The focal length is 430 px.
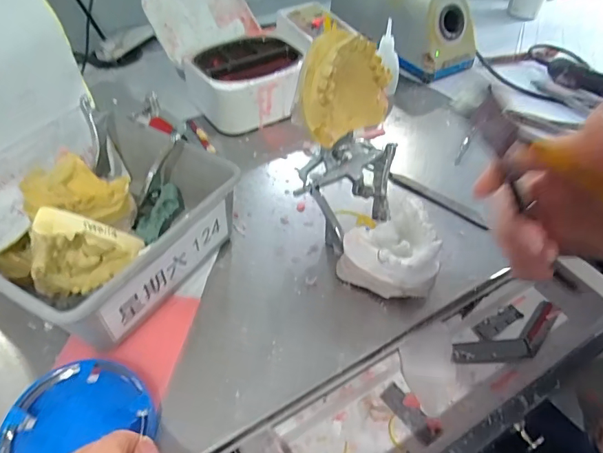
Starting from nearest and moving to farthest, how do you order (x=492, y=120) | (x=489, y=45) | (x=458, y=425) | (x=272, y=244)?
(x=492, y=120), (x=272, y=244), (x=458, y=425), (x=489, y=45)

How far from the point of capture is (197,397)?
27.3 cm

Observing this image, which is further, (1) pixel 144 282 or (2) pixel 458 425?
(2) pixel 458 425

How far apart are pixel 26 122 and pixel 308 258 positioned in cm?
24.1

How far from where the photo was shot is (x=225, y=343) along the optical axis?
11.62 inches

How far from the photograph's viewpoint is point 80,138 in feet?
1.239

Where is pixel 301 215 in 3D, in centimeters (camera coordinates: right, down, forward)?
(0.0, -0.9, 37.6)

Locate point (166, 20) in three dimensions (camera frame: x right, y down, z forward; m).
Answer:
(-0.168, -0.255, 0.539)

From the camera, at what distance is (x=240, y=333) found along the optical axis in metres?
0.300

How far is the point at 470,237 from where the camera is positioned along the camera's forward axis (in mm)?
361

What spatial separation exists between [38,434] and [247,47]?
0.405 m

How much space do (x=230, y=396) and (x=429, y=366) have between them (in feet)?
0.898

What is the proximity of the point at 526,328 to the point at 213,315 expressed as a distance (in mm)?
376

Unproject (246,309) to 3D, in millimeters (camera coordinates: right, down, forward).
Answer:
(-40, 60, 314)

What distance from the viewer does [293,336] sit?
0.301 metres

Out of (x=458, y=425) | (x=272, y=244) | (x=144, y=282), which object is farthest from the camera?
(x=458, y=425)

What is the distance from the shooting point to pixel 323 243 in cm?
35.7

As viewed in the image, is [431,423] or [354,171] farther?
[431,423]

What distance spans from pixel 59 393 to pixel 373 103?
27.5 cm

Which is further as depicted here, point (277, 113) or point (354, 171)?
point (277, 113)

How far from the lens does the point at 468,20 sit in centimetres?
54.1

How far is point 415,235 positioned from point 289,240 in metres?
0.101

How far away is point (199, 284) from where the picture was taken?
325 millimetres
